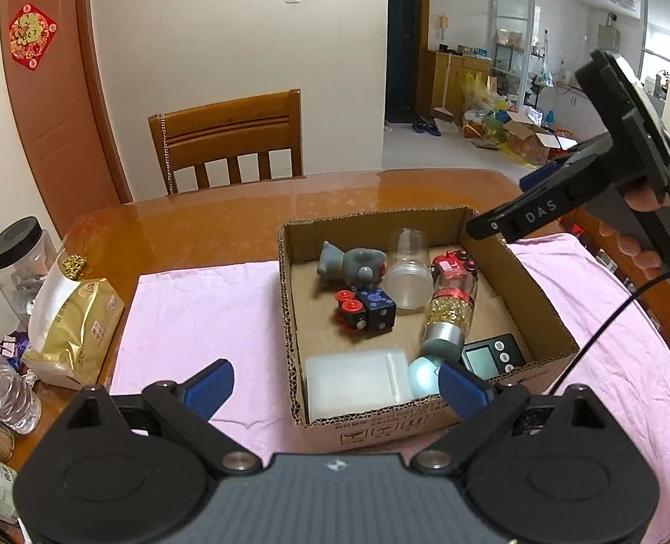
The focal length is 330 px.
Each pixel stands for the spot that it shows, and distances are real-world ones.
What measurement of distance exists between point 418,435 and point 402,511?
0.805 ft

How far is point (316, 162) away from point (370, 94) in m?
0.59

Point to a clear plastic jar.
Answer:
[406, 275]

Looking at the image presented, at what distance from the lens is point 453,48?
310.6 cm

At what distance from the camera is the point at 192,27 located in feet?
4.49

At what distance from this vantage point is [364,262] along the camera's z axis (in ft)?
1.13

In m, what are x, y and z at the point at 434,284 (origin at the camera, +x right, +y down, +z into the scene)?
(0.112, 0.014, 0.358)

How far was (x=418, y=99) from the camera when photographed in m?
3.52

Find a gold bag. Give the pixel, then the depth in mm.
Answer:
[73,328], 274 mm

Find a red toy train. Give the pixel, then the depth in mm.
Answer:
(450, 260), 373 mm

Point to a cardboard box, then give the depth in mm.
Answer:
[541, 299], 282 mm

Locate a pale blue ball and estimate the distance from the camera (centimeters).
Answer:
[424,376], 26.5 centimeters

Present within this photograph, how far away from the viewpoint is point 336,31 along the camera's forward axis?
61.24 inches

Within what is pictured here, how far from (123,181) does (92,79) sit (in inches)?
29.57

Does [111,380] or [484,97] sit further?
[484,97]

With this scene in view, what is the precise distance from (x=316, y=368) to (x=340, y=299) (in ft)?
0.29

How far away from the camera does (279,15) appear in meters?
1.43

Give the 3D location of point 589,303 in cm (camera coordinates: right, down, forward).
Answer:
(35.6, 4.0, 36.1)

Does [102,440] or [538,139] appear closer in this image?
[102,440]

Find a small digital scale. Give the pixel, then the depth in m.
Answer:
(492,356), 0.292 m

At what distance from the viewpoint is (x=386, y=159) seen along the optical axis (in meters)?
2.56

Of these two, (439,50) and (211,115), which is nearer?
(211,115)

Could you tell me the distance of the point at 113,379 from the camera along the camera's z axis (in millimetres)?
291
